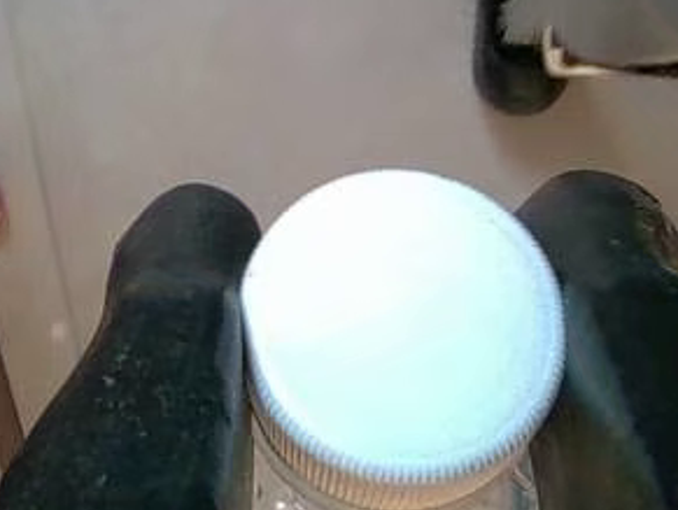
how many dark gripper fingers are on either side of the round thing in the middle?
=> two
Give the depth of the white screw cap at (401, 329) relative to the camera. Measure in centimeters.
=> 7.7 cm or so.
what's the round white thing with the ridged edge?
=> a screw-on lid
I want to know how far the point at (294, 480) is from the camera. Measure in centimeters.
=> About 8.0 cm from the camera.
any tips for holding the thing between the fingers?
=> Grip it evenly on both sides and don't squeeze too hard, since the clear part below may flex.
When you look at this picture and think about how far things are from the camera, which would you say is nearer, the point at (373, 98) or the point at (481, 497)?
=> The point at (481, 497) is nearer.
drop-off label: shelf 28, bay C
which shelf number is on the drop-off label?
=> shelf 28
